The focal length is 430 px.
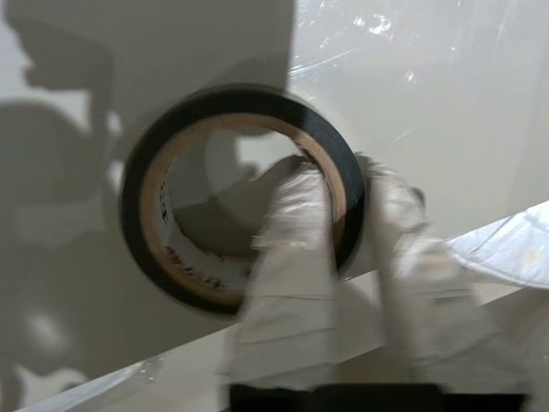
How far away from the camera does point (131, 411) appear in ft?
1.239

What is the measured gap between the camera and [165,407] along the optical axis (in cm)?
39.7

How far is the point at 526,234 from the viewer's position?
33.4cm

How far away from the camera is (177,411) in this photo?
0.406 meters
